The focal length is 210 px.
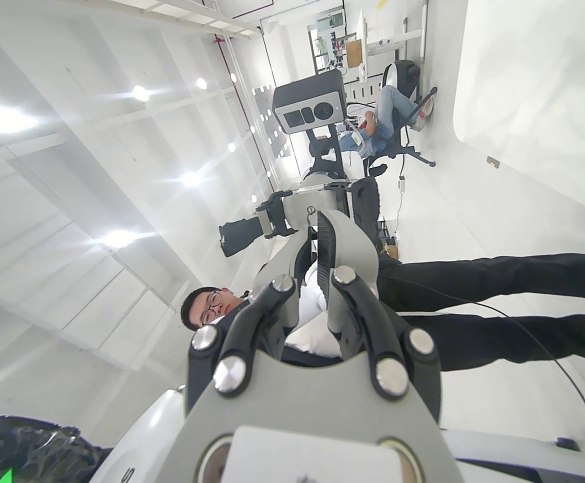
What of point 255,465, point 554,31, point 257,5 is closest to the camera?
point 255,465

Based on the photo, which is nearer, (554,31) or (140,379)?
(554,31)

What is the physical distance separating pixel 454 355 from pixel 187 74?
6727mm

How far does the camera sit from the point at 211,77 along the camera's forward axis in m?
5.38

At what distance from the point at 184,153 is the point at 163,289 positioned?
298.6 cm

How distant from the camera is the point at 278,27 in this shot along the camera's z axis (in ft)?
16.79

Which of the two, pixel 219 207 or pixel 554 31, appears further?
pixel 219 207

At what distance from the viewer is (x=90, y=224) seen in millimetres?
4019

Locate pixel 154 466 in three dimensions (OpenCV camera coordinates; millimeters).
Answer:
(-170, 279, 308)

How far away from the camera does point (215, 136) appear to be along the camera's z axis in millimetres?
5378

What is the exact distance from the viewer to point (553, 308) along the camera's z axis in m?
0.93

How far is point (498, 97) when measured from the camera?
0.25m

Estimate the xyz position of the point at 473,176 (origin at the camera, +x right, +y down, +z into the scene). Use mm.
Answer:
(1392, -502, 1456)

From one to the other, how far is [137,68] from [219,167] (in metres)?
2.27

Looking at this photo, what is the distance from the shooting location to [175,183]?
15.448ft

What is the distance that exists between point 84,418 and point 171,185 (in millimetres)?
4008

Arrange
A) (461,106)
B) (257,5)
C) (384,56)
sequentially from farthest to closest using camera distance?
(257,5) → (384,56) → (461,106)

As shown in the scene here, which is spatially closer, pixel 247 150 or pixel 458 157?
pixel 458 157

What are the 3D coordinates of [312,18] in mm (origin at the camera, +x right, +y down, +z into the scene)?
(518, -5578, 4818)

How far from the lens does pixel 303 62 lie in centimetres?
525.3

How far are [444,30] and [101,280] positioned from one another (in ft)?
18.60

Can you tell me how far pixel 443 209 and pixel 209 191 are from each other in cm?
493.7

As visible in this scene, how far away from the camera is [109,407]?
13.107 feet
